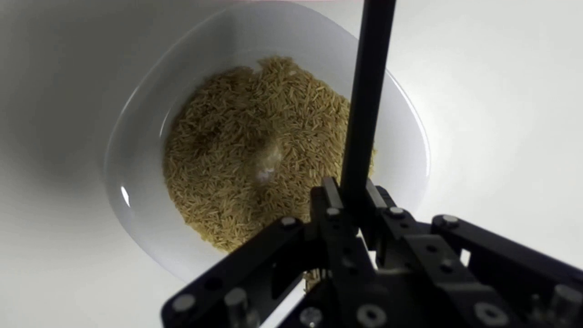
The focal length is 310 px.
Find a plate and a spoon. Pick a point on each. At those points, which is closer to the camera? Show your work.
Plate: pixel (137, 137), depth ~ 21.4 cm
Spoon: pixel (370, 86), depth ~ 13.0 cm
Compare the depths: 13.0 < 21.4
Closer to the camera: spoon
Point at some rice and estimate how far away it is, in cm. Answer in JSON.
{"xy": [218, 182], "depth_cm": 23.6}
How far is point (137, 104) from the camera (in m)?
0.203
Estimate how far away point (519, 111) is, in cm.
26.7
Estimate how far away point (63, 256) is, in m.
0.256
